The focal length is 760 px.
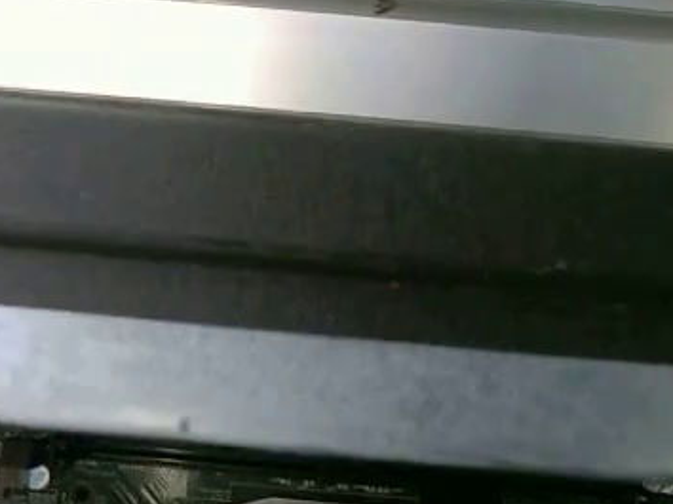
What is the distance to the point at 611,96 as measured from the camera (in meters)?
0.214

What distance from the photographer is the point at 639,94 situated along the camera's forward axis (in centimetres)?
21.3

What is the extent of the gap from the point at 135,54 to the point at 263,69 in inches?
1.46

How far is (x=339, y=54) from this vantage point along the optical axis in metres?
0.221

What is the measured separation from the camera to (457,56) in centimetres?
21.9

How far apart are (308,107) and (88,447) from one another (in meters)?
0.108

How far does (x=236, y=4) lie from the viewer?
0.736ft

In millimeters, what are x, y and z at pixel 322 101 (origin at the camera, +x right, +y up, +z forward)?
(-4, 44, 220)

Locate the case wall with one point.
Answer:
(415,185)

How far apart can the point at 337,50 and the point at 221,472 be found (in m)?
0.120

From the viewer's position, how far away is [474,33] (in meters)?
0.219

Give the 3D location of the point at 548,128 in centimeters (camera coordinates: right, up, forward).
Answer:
(6.2, 3.6, 21.5)

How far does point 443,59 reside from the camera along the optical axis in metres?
0.219

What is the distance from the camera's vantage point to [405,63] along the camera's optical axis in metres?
0.219
